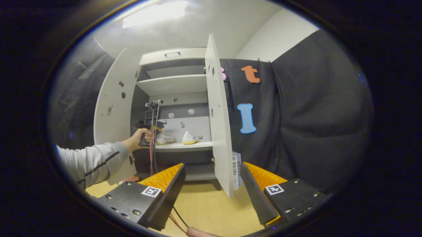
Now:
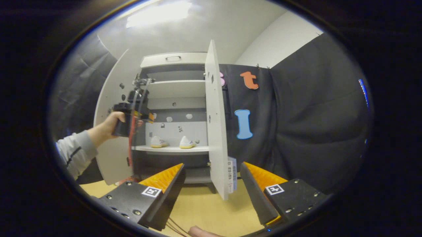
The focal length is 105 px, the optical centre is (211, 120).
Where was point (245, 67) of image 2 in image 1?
[245, 61]
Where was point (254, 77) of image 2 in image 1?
[255, 71]
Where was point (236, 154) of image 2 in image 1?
[240, 149]
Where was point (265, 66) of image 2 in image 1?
[266, 60]
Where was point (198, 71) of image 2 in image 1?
[198, 66]
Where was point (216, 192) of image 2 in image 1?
[221, 189]
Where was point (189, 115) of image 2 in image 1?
[191, 111]
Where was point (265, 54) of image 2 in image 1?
[265, 49]
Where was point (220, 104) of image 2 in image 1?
[222, 95]
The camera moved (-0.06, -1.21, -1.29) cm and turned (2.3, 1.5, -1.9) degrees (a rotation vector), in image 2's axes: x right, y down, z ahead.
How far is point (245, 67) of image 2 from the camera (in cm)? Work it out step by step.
Same point in image 1: (245, 61)
Lens distortion: too large to triangulate
Depth by eye ~ 111.1 cm
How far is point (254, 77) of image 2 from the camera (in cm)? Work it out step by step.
Same point in image 1: (255, 71)
Lens distortion: too large to triangulate
Depth by eye ~ 107.2 cm
